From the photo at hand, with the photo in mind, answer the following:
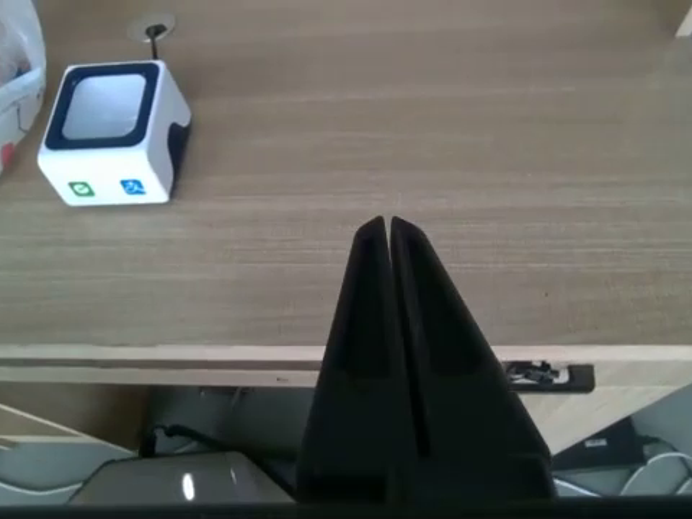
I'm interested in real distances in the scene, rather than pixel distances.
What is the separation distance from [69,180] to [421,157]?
0.305 m

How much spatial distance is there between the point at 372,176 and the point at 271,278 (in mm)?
131

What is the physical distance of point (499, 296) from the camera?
35.7cm

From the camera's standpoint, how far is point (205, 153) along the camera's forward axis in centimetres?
44.7

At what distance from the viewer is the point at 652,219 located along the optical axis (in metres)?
0.388

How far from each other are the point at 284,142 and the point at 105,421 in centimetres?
74.0

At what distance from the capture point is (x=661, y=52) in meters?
0.494

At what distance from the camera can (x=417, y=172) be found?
421 millimetres

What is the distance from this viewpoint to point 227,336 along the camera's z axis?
1.143ft

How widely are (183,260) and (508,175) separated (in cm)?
28.7

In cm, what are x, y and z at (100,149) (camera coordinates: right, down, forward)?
(-19.7, -8.8, 37.5)

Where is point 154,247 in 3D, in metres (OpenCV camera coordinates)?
(-0.159, -0.010, 0.392)

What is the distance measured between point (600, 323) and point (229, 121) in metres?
0.375

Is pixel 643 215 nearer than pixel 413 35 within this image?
Yes

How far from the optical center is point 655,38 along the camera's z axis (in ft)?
1.667

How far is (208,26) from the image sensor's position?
1.844 ft

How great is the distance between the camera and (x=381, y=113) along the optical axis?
1.523ft

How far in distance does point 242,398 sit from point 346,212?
73.2 cm

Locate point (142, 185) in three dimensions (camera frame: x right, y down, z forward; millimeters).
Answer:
(-172, -63, 396)

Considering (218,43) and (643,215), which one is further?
(218,43)
